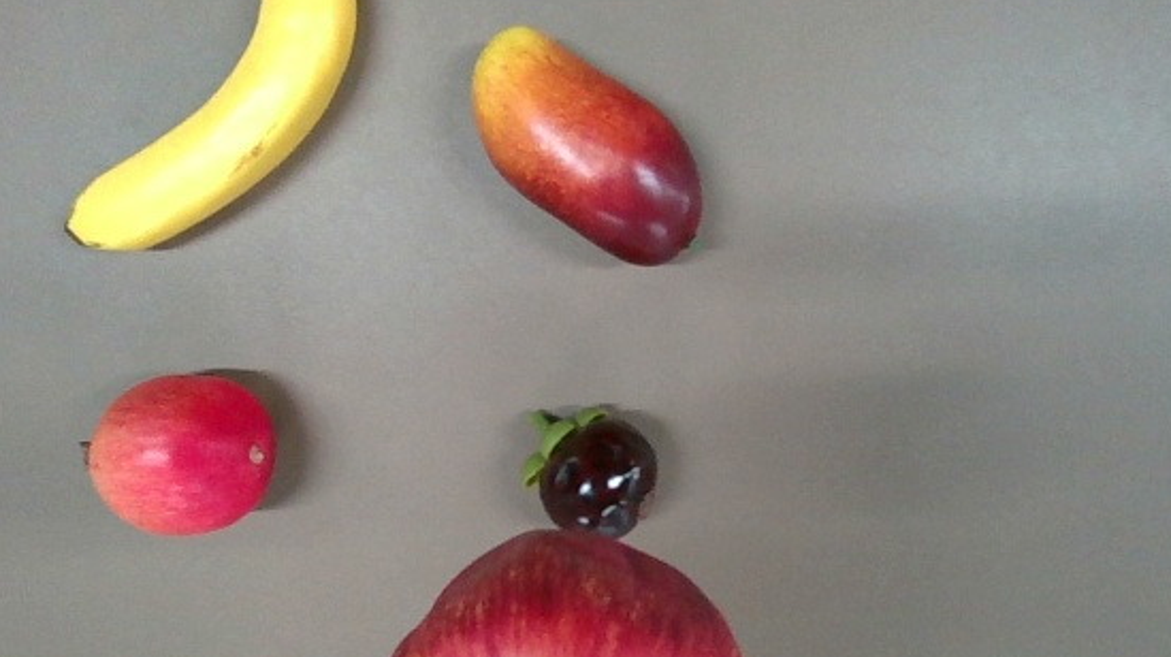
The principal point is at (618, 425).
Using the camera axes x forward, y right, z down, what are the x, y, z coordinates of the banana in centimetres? (35.6, -14.9, -14.2)
